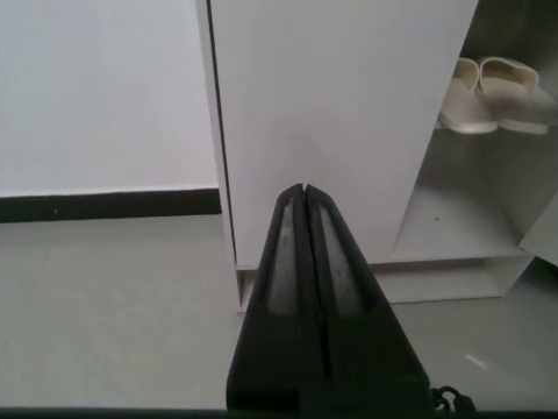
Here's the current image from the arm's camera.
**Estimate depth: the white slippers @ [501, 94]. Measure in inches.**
20.8 inches

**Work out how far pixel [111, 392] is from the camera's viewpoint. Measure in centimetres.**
57.9 centimetres

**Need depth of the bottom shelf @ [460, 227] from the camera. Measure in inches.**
25.5 inches

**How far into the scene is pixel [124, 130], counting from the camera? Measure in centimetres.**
68.8 centimetres

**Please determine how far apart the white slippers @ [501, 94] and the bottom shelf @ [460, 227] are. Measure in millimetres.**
220 millimetres

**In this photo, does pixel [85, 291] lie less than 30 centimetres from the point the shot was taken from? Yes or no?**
no

